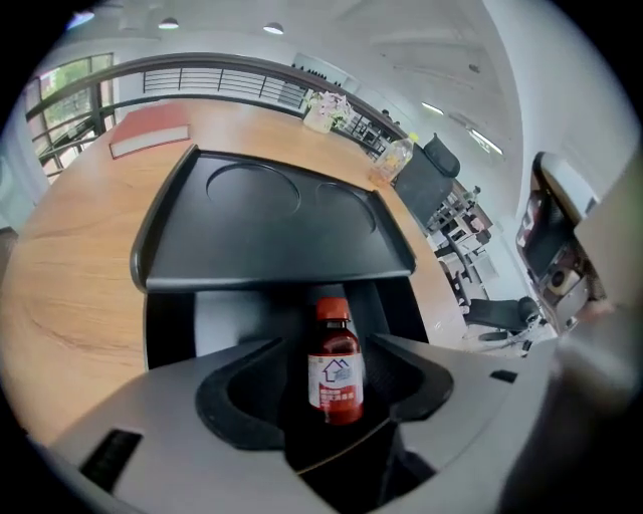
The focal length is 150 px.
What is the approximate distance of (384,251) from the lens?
0.524 ft

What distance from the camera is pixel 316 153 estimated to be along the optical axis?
15.77 inches

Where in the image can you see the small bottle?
(335, 369)

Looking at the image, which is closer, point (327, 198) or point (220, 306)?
point (220, 306)

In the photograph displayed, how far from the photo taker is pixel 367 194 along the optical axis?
0.697 ft

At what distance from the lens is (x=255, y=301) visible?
0.437 feet

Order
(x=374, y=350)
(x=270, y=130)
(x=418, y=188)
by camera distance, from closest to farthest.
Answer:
(x=374, y=350) → (x=270, y=130) → (x=418, y=188)

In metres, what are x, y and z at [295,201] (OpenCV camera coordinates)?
(-0.026, -0.055, 0.136)

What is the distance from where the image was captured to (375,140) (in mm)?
3757

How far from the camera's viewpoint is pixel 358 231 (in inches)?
6.17

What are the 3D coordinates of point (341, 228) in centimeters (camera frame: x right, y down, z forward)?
(1.8, -3.1, 14.7)

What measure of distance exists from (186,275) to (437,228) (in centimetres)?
319.8

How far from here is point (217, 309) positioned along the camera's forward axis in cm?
11.4

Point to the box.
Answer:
[168,322]

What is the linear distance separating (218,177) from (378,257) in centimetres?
17.0

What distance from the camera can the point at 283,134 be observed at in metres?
0.384

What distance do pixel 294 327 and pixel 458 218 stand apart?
10.915 feet

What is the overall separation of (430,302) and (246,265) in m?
0.365

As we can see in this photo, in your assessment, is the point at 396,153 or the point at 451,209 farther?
the point at 451,209
